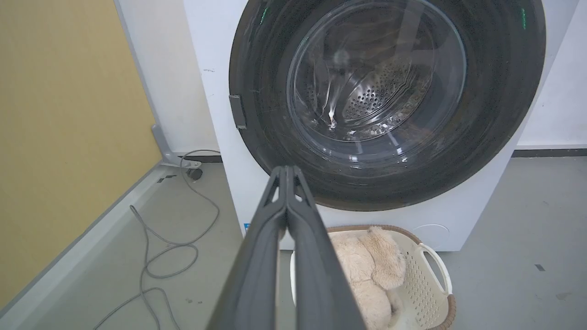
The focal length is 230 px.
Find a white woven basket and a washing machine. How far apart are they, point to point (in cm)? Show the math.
White woven basket: at (429, 313), depth ≈ 43.6 cm
Washing machine: at (369, 90), depth ≈ 43.9 cm
Offset across the image ≈ 45.9 cm
Depth offset = 43.9 − 43.6 = 0.3 cm
Total distance = √(offset across the image² + depth offset²) = √(45.9² + 0.3²) = 45.9 cm
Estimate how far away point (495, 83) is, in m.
0.338
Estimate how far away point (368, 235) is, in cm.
51.1
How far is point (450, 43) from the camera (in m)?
0.353
